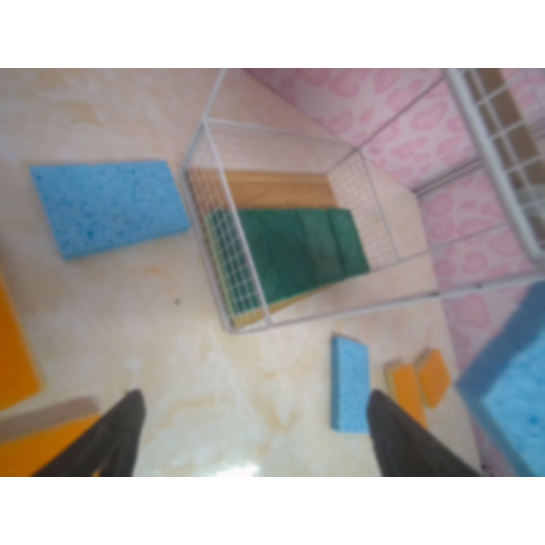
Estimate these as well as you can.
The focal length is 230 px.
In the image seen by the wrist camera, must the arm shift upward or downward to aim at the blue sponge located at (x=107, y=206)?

up

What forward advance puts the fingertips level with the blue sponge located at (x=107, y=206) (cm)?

16.0

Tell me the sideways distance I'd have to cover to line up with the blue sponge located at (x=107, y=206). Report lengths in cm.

13.5 to the left

